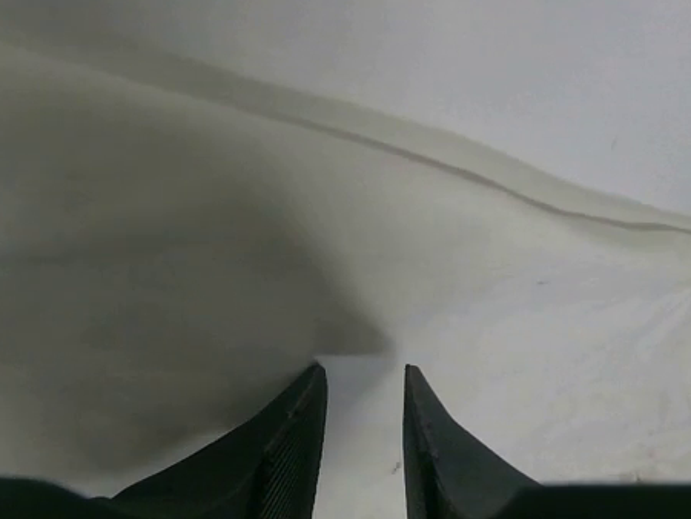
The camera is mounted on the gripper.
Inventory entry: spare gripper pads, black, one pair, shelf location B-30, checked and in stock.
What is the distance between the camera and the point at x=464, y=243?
About 5.9 inches.
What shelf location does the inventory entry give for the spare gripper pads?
The spare gripper pads are listed at shelf location B-30.
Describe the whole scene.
Two dark, pointed gripper jaws reach up from the bottom of the view over a pale, off-white surface that looks like cloth. A raised, wavy edge runs across the upper part, with a smooth pale area beyond it. A soft shadow covers much of the left side, and there are a few small dark marks on the right.
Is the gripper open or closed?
Open
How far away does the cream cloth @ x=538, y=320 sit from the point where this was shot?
7.2 inches from the camera.
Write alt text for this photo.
Black gripper jaws above a pale, cloth-like surface with a wavy edge and a soft shadow.
